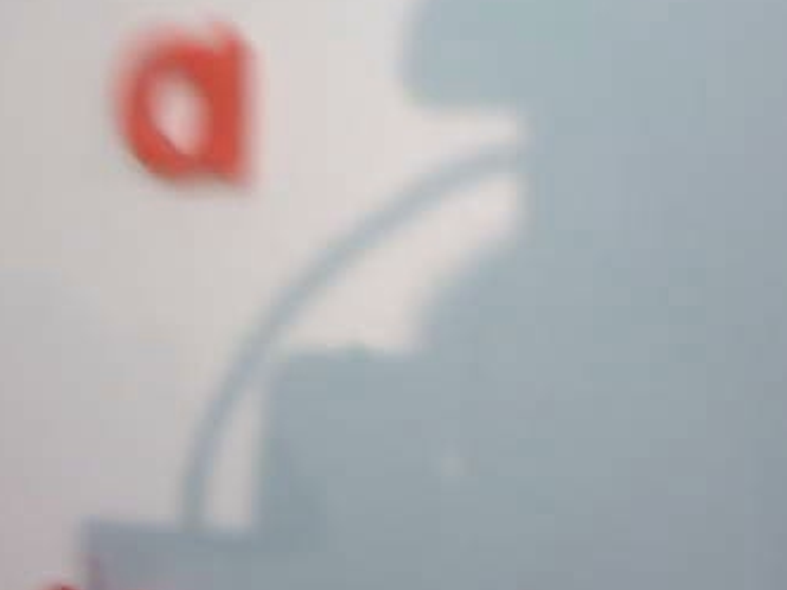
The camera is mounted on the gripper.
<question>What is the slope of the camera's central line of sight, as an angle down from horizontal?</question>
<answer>75°.</answer>
